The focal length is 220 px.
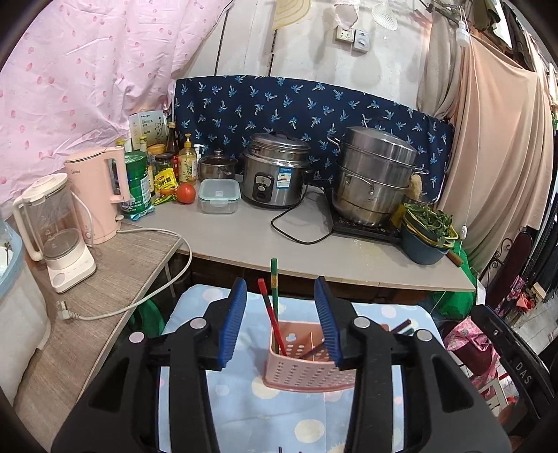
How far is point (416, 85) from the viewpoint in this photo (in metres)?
0.807

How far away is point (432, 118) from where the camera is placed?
77.7 cm

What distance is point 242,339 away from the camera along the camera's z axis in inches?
15.33

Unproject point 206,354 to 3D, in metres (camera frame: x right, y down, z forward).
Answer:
(-0.026, 0.045, 0.062)

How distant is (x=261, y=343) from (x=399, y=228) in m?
0.658

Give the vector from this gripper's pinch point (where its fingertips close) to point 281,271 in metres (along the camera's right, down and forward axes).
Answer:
(0.005, 0.082, 0.415)

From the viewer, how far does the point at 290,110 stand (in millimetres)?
870

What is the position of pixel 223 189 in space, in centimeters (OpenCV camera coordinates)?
(-20.3, -13.4, 75.4)

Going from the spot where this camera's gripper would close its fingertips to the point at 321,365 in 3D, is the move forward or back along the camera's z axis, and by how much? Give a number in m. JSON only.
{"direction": "forward", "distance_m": 0.106}

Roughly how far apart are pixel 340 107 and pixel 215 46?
73.9 cm

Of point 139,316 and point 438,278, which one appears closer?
point 139,316

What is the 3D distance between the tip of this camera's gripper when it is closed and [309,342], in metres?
0.236

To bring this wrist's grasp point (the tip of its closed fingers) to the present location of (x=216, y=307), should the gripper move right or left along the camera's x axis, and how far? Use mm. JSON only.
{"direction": "left", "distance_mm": 28}

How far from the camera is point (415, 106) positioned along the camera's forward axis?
2.861 ft

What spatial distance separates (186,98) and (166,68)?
0.722 ft

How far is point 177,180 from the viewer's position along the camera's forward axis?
86.1 centimetres

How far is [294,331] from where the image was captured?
298 millimetres

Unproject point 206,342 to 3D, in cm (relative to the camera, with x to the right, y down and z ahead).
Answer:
(-2.7, 4.4, 6.8)

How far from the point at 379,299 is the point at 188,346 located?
34.49 inches

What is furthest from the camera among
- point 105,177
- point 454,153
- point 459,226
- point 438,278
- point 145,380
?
point 459,226

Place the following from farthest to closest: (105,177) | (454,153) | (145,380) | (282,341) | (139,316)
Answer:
(454,153)
(139,316)
(105,177)
(282,341)
(145,380)

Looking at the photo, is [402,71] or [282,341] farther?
[402,71]

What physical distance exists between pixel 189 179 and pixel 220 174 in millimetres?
141

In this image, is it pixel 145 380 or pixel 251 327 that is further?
pixel 251 327

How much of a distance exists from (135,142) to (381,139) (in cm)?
96.7

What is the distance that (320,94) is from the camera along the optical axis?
2.679ft

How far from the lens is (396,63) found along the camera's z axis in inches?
30.06
